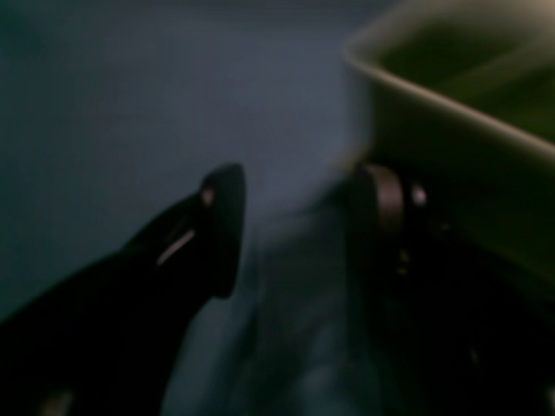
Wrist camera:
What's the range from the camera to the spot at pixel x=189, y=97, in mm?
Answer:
roughly 140 mm
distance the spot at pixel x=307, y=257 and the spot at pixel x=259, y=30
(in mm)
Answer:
roughly 102 mm
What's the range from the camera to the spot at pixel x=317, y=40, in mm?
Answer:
roughly 139 mm
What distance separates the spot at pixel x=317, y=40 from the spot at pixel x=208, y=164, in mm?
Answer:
roughly 73 mm
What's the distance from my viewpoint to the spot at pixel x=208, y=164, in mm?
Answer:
roughly 139 mm
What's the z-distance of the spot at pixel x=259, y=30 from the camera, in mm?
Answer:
roughly 140 mm
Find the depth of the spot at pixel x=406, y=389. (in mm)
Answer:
roughly 131 mm
